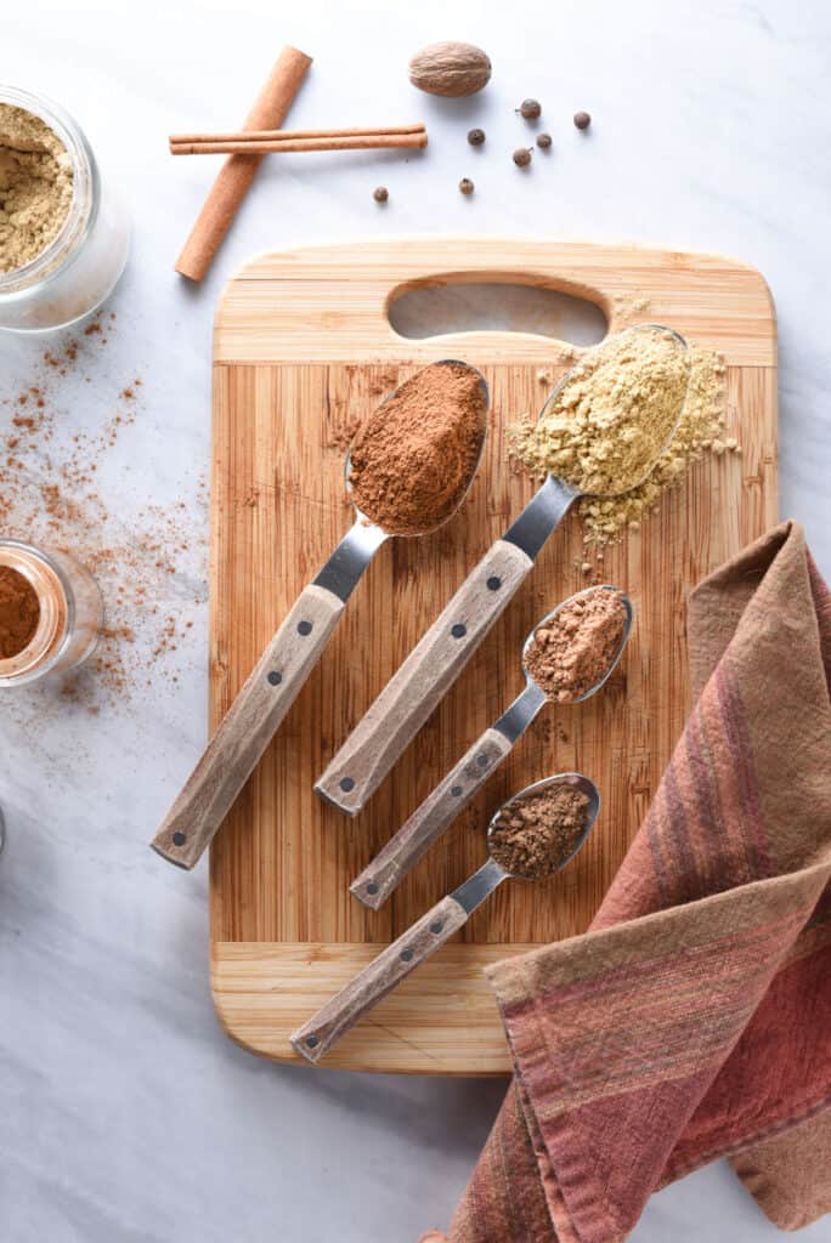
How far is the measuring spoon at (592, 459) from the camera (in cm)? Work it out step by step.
Edges: (670, 328), (348, 814)
Physical span across the view ≈ 17.9 cm
Apparent span = sqrt((670 - 348)^2 + (814 - 328)^2) = 583 px
Focal length ≈ 1970 px
Depth = focal length * physical span / apparent span = 1970 * 17.9 / 583 = 60.5 cm
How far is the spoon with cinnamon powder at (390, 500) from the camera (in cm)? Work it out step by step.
Edges: (445, 361), (189, 870)
Physical span across the view ≈ 17.5 cm
Apparent span = sqrt((445 - 189)^2 + (870 - 361)^2) = 570 px
Depth = focal length * physical span / apparent span = 1970 * 17.5 / 570 = 60.5 cm
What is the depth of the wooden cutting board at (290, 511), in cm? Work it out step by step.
Edges: (494, 242), (494, 1074)
Physical span across the view ≈ 26.3 cm
Apparent span = 1074 - 242 = 832 px
Depth = focal length * physical span / apparent span = 1970 * 26.3 / 832 = 62.3 cm
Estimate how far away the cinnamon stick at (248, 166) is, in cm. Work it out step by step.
Edges: (301, 50), (185, 281)
Physical span across the view ≈ 8.4 cm
Apparent span = sqrt((301 - 185)^2 + (281 - 50)^2) = 258 px
Depth = focal length * physical span / apparent span = 1970 * 8.4 / 258 = 64.1 cm
